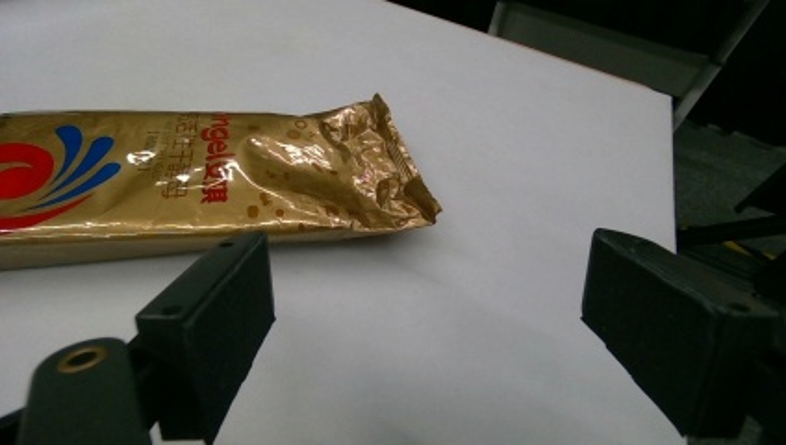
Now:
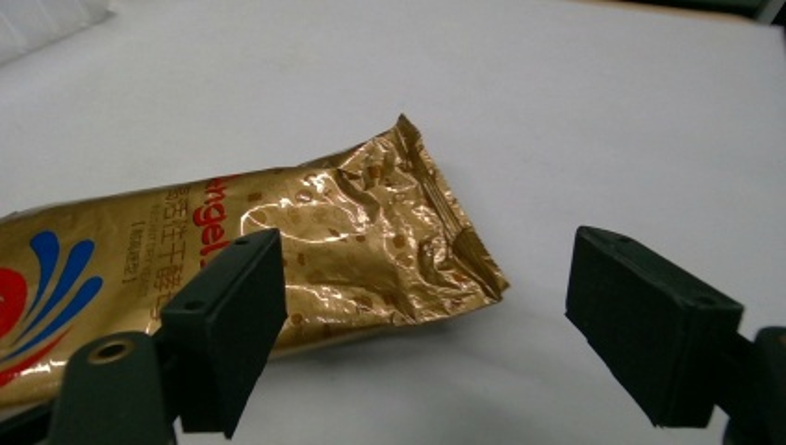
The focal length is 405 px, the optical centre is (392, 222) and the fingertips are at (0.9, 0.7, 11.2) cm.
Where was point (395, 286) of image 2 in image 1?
[357, 207]
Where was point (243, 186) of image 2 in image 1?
[245, 119]
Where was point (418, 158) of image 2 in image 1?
[385, 126]
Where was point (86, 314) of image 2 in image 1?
[105, 187]
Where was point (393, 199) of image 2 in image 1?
[362, 149]
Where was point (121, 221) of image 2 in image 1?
[137, 128]
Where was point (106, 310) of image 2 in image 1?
[123, 187]
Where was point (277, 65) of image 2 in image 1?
[272, 49]
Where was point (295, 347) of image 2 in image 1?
[277, 236]
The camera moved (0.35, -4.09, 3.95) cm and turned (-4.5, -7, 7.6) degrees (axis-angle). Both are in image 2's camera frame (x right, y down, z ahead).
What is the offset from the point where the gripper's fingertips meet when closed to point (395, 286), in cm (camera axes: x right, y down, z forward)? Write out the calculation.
Match in image 1: (357, 207)
Lens distortion: small
Corrected for the turn = (357, 207) rotated by (4.5, 7, -7.6) degrees = (403, 177)
Parallax in y = 177 - 286 = -109 px
Pixels from centre = 177 - 222 = -45 px
Depth = (focal length × move down - pixels from centre × move ahead) / parallax = (405 × (-4.09) - (-45) × 3.95) / (-109) = (-1656.45 - (-177.75)) / (-109) = -1478.7 / (-109) = 13.6 cm
Right of the camera = (x - centre x) × depth / focal length = (395 - 392) × 13.6 / 405 = 0.1 cm
Down from the camera = (y - centre y) × depth / focal length = (286 - 222) × 13.6 / 405 = 2.1 cm
Offset = (right, down, depth) - fingertips = (0.1, 2.1, 13.6) - (0.9, 0.7, 11.2) = (-0.8, 1.4, 2.4) cm
Would closing now pinch that exact spot? no
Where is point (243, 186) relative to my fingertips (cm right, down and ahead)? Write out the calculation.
Match in image 1: (245, 119)
Lens distortion: small
Corrected for the turn = (245, 119) rotated by (4.5, 7, -7.6) degrees = (282, 106)
Parallax in y = 106 - 186 = -80 px
Pixels from centre = 106 - 222 = -116 px
Depth = (focal length × move down - pixels from centre × move ahead) / parallax = (405 × (-4.09) - (-116) × 3.95) / (-80) = (-1656.45 - (-458.2)) / (-80) = -1198.25 / (-80) = 15.0 cm
Right of the camera = (x - centre x) × depth / focal length = (243 - 392) × 15.0 / 405 = -5.5 cm
Down from the camera = (y - centre y) × depth / focal length = (186 - 222) × 15.0 / 405 = -1.3 cm
Offset = (right, down, depth) - fingertips = (-5.5, -1.3, 15.0) - (0.9, 0.7, 11.2) = (-6.4, -2.0, 3.8) cm
Would closing now pinch that exact spot? no
